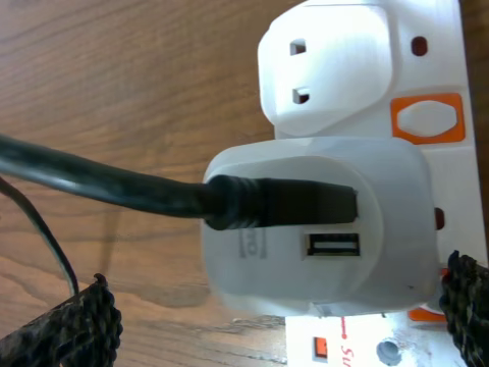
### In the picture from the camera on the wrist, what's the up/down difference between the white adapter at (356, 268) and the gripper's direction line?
Up by 0.021 m

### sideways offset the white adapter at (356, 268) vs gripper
Right by 0.021 m

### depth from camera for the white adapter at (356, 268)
0.077 m

